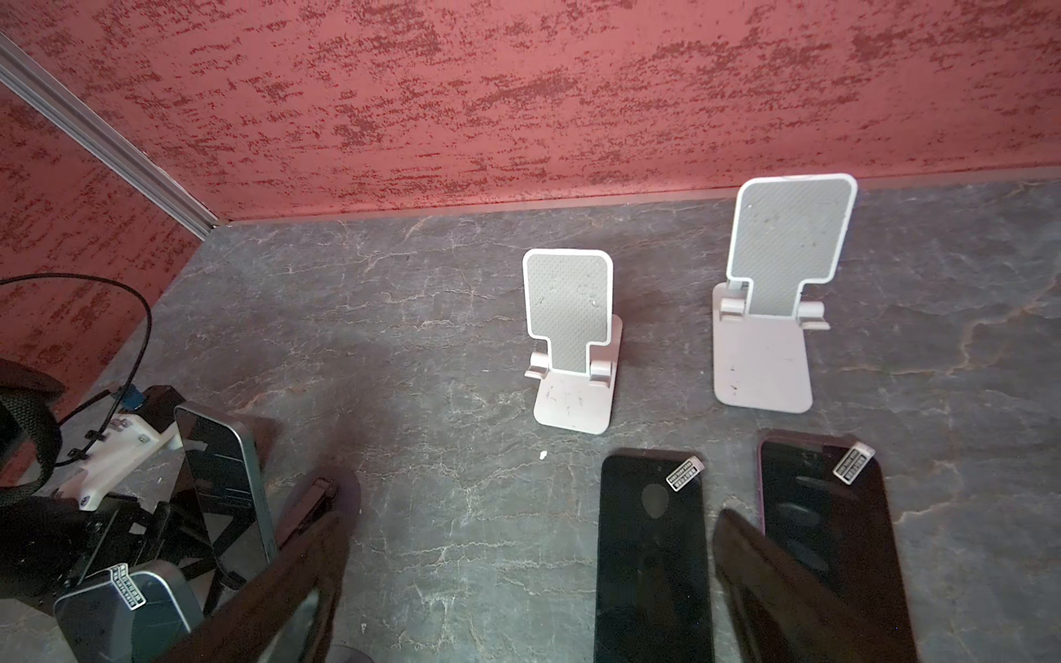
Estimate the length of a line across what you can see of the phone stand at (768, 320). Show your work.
Actual span ≈ 15.8 cm
Endpoints: (751, 407), (797, 177)
Span in pixels = sqrt((797 - 751)^2 + (407 - 177)^2) = 235 px
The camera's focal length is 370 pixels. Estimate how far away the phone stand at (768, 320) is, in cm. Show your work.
Depth = focal length * actual span / span in pixels = 370 * 15.8 / 235 = 24.9 cm
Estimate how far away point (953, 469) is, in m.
0.244
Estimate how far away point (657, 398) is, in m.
0.317
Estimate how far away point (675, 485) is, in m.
0.272
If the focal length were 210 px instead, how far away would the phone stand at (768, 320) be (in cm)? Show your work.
Depth = focal length * actual span / span in pixels = 210 * 15.8 / 235 = 14.1 cm
